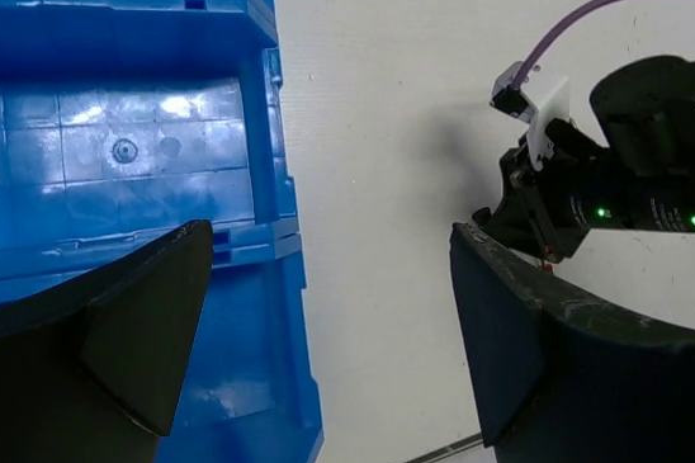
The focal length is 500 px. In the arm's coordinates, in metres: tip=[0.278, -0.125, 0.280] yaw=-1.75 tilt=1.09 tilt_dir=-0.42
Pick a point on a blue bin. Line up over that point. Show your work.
Blue bin: at (116, 103)
Going straight down, the gripper lands at: (227, 243)
Gap right in the picture ≈ -0.067 m
Gap up in the picture ≈ 0.107 m
Picture right, in the arm's axes = (cos(yaw), sin(yaw)) = (cos(-1.75), sin(-1.75)) = (-0.178, -0.984)
Picture up, in the arm's axes = (-sin(yaw), cos(yaw)) = (0.984, -0.178)
Move = gap right · picture right + gap up · picture up = -0.067 · (-0.178, -0.984) + 0.107 · (0.984, -0.178) = (0.117, 0.047) m
Target = tip + move = (0.278, -0.125) + (0.117, 0.047) = (0.395, -0.078) m
Distance to move = √(0.117² + 0.047²) = 0.126 m
Lined up before moving (within 0.02 m)? 0.126 ≥ 0.02, so no
